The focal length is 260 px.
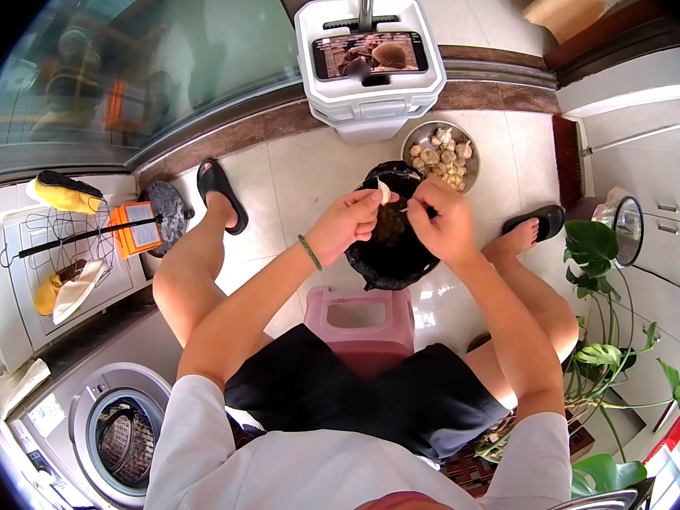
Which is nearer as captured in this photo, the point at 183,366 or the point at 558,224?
the point at 183,366

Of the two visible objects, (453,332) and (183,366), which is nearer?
(183,366)

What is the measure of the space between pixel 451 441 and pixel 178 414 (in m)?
0.446

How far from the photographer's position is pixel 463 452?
599mm

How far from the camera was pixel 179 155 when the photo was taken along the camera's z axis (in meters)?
0.780

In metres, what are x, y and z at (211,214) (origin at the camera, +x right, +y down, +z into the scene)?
(-0.353, -0.112, 0.654)

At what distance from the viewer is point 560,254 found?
74.3 centimetres

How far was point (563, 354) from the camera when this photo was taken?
0.930 feet

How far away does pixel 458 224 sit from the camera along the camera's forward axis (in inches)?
11.79

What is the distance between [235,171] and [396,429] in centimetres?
85.5

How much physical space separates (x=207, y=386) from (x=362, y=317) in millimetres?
607

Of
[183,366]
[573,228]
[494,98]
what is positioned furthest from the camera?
[494,98]

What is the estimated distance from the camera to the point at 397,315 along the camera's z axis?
0.656 m

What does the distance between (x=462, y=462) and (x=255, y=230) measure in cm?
103.9

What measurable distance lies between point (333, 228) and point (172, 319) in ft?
0.952

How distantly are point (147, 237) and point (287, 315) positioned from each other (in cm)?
58.7

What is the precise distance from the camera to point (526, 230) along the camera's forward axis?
26.67 inches

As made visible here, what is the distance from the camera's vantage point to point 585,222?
0.486m

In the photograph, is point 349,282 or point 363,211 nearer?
point 363,211

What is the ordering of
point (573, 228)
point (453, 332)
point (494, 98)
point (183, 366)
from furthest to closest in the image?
point (453, 332)
point (494, 98)
point (573, 228)
point (183, 366)

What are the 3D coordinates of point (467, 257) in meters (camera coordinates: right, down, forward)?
(0.162, 0.003, 0.307)

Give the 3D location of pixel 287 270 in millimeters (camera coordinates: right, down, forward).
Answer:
(-72, 21, 356)

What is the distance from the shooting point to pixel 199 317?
13.78 inches
